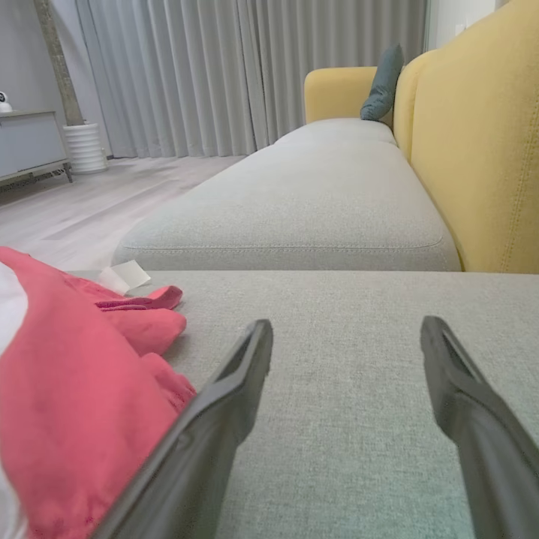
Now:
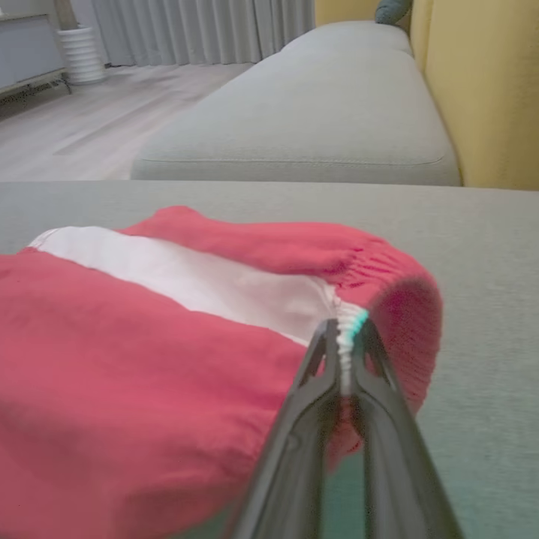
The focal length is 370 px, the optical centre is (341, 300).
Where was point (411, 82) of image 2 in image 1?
[399, 169]
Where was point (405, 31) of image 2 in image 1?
[389, 126]
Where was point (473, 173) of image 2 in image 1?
[473, 255]
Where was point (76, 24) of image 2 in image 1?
[82, 120]
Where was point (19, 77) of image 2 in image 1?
[21, 167]
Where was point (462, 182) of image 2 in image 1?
[463, 264]
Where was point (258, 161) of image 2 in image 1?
[248, 247]
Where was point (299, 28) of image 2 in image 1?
[290, 125]
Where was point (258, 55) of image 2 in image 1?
[253, 149]
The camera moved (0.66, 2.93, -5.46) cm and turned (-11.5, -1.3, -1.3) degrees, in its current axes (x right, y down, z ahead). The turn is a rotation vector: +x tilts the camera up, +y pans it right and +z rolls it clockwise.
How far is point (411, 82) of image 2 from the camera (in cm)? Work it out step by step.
Same point in image 1: (399, 169)
Lens distortion: small
Corrected for the turn = (399, 169) rotated by (11.5, 1.3, 1.3) degrees = (418, 79)
Disparity in x = 418 - 411 = 7 px, too small to triangulate
Depth by eye ≈ 91.8 cm
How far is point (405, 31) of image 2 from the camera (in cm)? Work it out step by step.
Same point in image 1: (389, 126)
Lens distortion: small
Corrected for the turn = (389, 126) rotated by (11.5, 1.3, 1.3) degrees = (410, 25)
Disparity in y = 25 - 31 = -6 px, too small to triangulate
Depth by eye ≈ 201.0 cm
